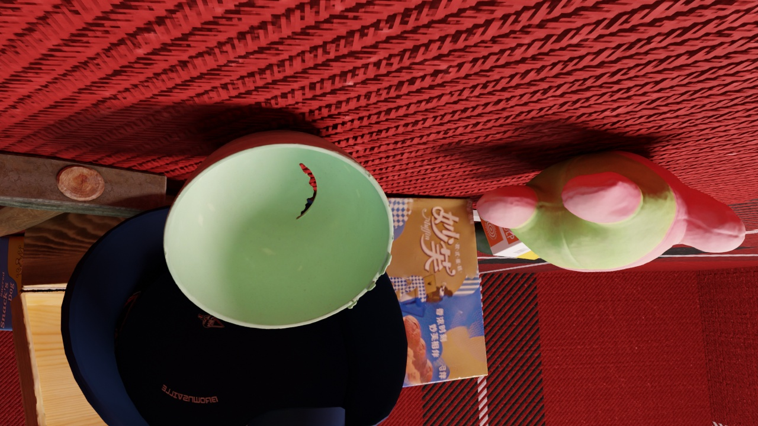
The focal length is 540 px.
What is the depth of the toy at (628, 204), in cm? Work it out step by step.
Endpoints: (478, 202), (744, 238)
Real size ≈ 22.6 cm
Size in the image = √((744 − 478)² + (238 − 202)²) = 268 px
Distance = focal length × real size ÷ size in the image = 540 × 22.6 ÷ 268 = 45.5 cm
